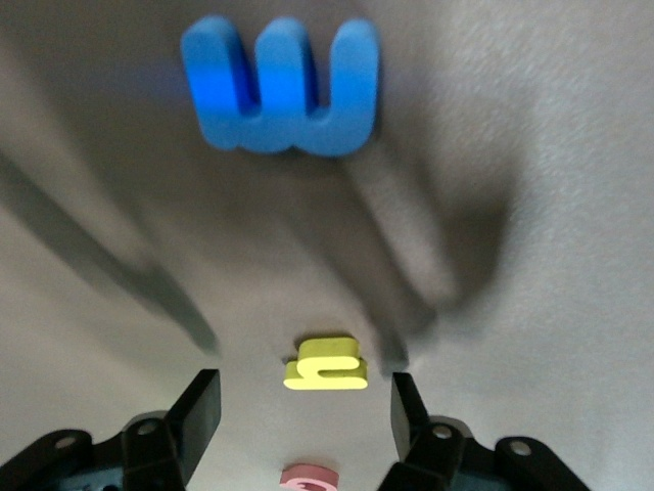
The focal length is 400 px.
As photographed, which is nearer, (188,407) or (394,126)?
(394,126)

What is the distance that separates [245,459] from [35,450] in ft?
0.550

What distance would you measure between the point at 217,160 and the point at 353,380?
0.088 meters

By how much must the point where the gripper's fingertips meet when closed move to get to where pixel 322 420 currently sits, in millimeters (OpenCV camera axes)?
(7, 20, 26)

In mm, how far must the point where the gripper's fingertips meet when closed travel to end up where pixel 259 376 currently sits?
22

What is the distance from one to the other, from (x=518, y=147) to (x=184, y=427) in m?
0.118

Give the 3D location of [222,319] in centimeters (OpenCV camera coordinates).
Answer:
(-3.9, 2.5, 14.3)

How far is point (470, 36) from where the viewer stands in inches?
2.79

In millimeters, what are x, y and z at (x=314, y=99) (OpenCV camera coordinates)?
(-3, -30, 80)

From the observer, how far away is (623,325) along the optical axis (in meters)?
0.117

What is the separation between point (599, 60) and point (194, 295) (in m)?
0.125

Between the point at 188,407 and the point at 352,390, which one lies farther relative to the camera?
the point at 352,390

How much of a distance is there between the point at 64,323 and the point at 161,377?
0.048 metres

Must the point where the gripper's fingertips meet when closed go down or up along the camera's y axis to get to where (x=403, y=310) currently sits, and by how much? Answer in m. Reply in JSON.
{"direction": "up", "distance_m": 0.043}

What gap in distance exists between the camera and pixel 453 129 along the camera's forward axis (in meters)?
0.083

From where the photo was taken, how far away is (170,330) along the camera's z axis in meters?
0.153

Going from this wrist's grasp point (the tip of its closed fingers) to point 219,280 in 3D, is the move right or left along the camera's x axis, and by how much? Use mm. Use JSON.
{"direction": "left", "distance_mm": 25}

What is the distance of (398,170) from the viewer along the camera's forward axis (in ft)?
0.301

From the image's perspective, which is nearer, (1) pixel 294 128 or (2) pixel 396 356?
(1) pixel 294 128

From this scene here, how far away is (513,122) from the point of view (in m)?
0.080

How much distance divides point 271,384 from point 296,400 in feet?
0.052

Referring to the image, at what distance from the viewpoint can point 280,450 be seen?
0.742 feet

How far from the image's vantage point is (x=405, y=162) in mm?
90

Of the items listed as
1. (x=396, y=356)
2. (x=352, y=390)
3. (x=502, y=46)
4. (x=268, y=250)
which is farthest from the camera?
(x=352, y=390)

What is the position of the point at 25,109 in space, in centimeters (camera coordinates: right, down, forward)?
(-7.3, -3.3, 9.4)

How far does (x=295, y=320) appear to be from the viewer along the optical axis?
13.7 centimetres

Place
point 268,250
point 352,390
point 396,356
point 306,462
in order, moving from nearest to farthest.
point 268,250, point 396,356, point 352,390, point 306,462
